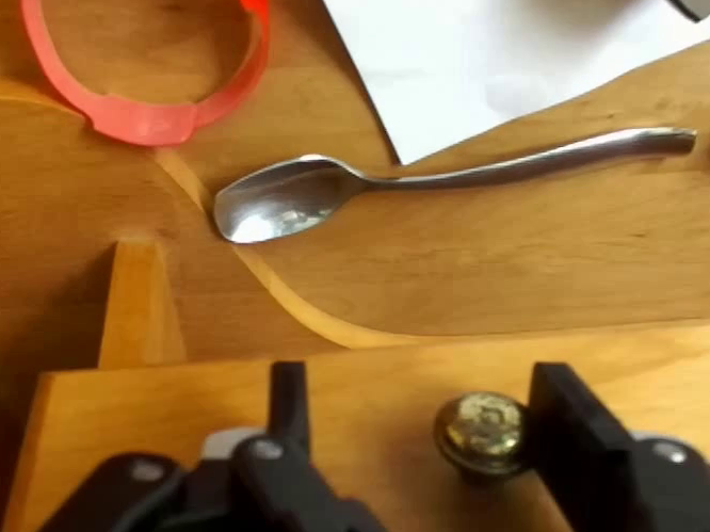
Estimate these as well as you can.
If this photo were mirrored side-to-side, on which side of centre would the brass-coloured knob be: left or right?
[a] left
[b] right
a

Where would you grab the brass-coloured knob, its left or right side, to pull it in toward the middle of the image?
[a] left
[b] right
a

